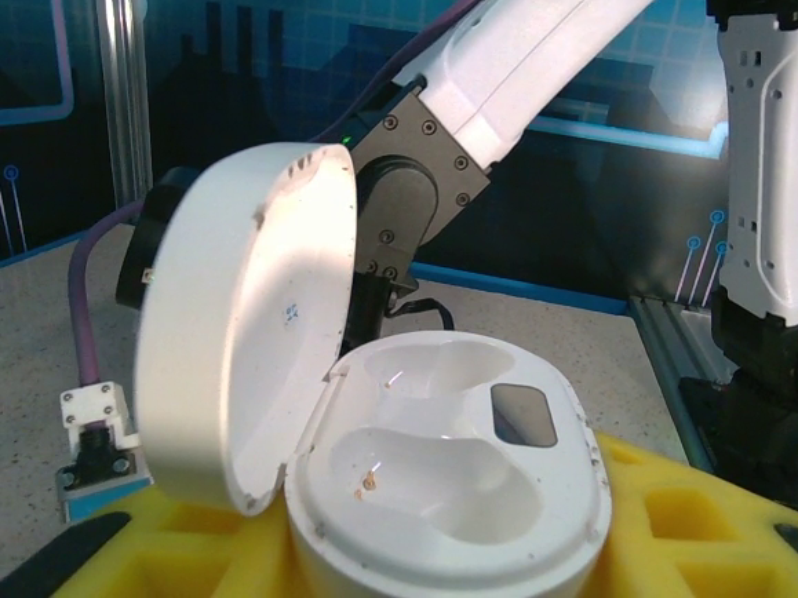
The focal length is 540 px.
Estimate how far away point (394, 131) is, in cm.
23.2
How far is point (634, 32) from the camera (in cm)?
62.4
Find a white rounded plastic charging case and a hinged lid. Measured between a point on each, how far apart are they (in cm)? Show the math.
White rounded plastic charging case: pixel (436, 460), depth ≈ 6.5 cm
Hinged lid: pixel (207, 442), depth ≈ 4.9 cm
Gap across the image ≈ 2.2 cm
Depth gap = 6.5 - 4.9 = 1.6 cm
Straight-line distance = √(gap across the image² + depth gap²) = √(2.2² + 1.6²) = 2.7 cm
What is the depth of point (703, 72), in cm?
62.8
